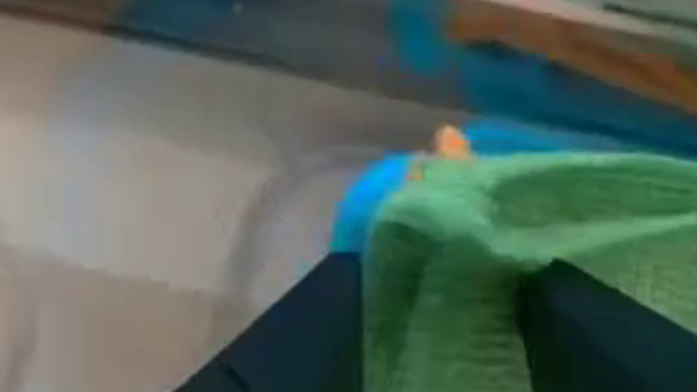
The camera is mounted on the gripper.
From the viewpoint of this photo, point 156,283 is 18.3 centimetres away.
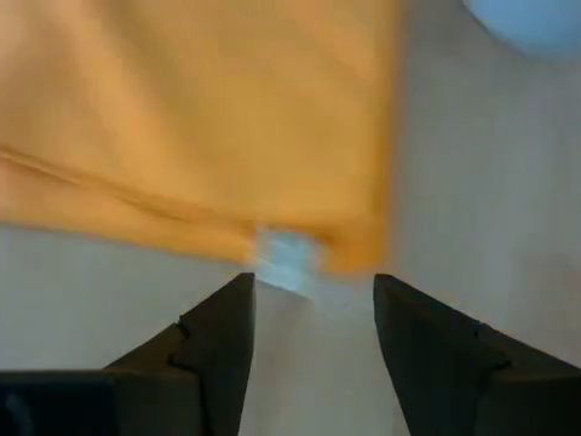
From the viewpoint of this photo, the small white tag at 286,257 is 15.4 centimetres away.
